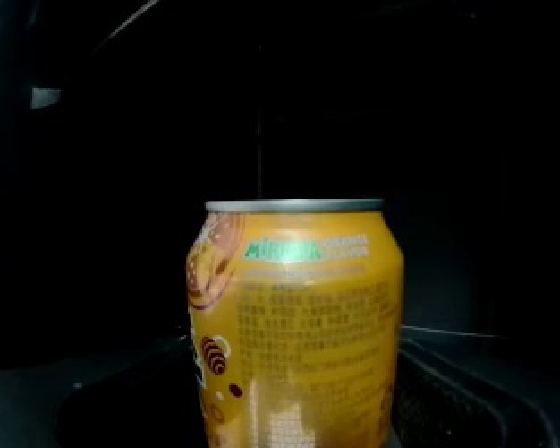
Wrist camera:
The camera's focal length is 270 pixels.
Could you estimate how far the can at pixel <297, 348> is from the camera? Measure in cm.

Close to 6 centimeters.

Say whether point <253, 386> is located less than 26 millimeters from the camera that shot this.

no

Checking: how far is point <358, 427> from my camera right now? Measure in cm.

It's roughly 7 centimeters from the lens.

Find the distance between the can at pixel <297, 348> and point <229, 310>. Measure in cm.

Roughly 2 centimeters in a straight line.

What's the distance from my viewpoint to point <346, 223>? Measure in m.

Close to 0.07 meters.

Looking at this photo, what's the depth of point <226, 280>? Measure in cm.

Maybe 7 centimeters.

